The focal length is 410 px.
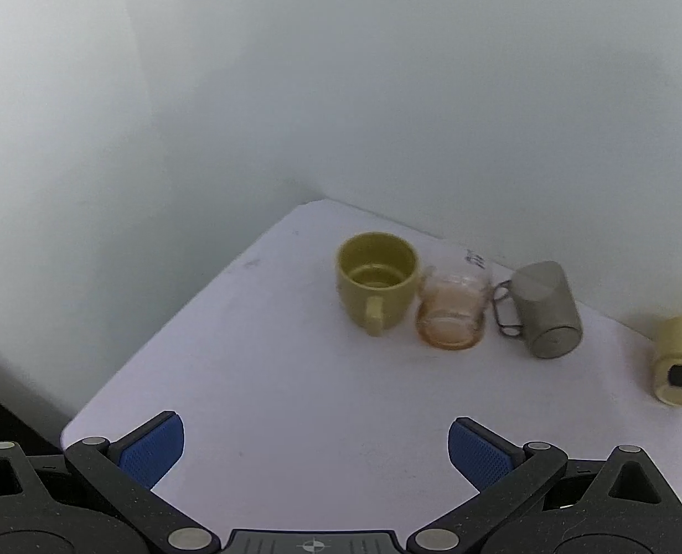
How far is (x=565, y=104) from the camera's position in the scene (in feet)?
1.111

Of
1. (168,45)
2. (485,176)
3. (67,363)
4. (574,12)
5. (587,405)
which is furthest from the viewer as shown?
(67,363)

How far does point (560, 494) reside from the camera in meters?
0.081

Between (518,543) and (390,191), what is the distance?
51.8cm

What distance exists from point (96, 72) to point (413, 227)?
614 mm

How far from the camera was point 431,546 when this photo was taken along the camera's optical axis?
56 millimetres

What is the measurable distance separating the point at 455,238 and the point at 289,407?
0.304m

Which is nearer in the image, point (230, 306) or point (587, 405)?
point (587, 405)

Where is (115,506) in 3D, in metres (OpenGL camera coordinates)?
(-0.042, -0.042, -0.060)

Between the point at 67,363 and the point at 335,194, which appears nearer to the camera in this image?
the point at 335,194

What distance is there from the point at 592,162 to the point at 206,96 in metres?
0.574

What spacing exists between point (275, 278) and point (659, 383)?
469mm

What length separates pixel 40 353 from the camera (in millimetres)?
697

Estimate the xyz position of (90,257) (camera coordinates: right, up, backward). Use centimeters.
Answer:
(-50.9, 5.2, -74.2)

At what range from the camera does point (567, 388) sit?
1.272 ft

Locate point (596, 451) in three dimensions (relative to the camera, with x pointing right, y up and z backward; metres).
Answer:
(0.262, -0.166, -0.334)

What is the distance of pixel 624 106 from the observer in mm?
300

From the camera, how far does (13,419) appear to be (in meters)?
0.557

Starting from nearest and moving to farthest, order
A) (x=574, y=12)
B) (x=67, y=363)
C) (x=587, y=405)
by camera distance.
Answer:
(x=574, y=12) < (x=587, y=405) < (x=67, y=363)

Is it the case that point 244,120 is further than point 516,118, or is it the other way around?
point 244,120

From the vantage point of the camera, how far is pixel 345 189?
0.593m

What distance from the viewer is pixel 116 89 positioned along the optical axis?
642mm

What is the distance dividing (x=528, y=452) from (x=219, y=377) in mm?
371
